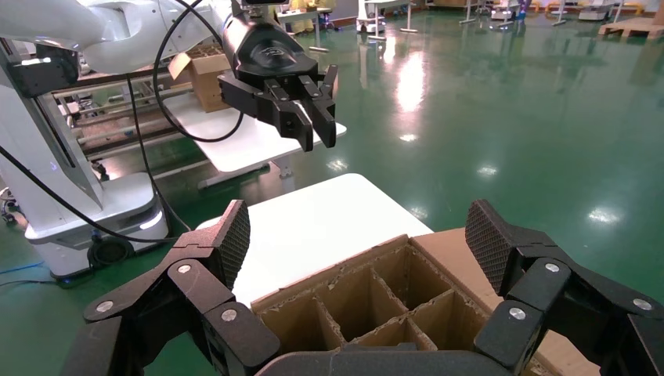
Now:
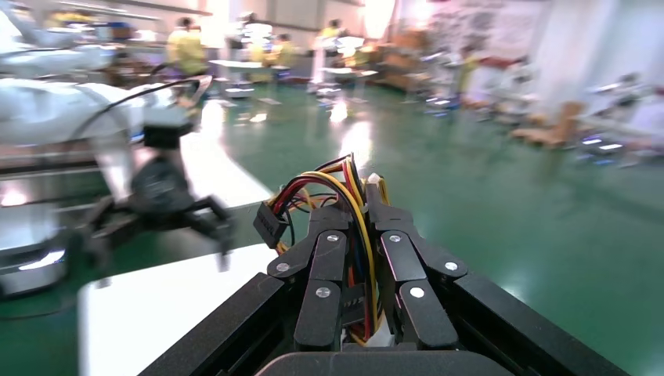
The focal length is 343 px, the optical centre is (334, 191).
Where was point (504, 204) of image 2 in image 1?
[601, 111]
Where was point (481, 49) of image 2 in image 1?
out of view
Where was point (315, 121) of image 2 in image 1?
[367, 62]
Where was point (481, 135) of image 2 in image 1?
[560, 41]
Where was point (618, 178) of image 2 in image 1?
out of view
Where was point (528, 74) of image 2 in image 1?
out of view
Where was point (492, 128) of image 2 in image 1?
[573, 30]
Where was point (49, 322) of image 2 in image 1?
hidden
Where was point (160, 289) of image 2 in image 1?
[261, 226]
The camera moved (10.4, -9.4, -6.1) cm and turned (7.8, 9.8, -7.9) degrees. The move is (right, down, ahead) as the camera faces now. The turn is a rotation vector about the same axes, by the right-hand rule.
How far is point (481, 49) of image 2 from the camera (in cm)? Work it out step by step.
In image 1: out of view, so can't triangulate
Depth: about 528.0 cm
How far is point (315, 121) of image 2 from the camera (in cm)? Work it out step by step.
In image 1: (367, 62)
Lens distortion: small
With the camera's turn undone = (367, 62) rotated by (-7.8, -9.8, 7.9) degrees = (322, 115)
Parallax in x = 322 - 315 = 7 px, too small to triangulate
Depth: about 451.0 cm
